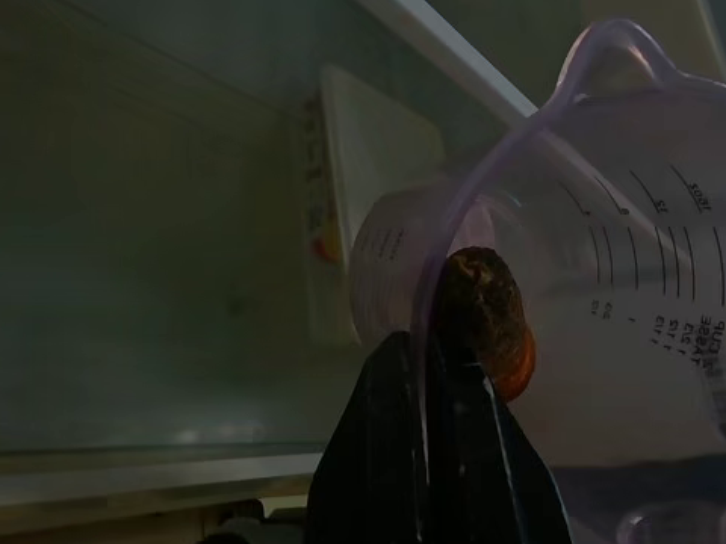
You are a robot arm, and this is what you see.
Q: If I'm looking through this camera, how far away is the surface at (59, 11)? I need it in mm. A rough figure will do.
A: ~375 mm.
Q: How far away from the viewer does the cup @ (669, 330) sit? I need it in mm. A rough figure will do.
A: ~159 mm.
Q: Calculate the distance from the surface at (413, 455) to the surface at (477, 537). I need it in mm. A rough figure will do.
A: ~12 mm.
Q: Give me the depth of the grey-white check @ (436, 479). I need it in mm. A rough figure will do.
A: Not visible.
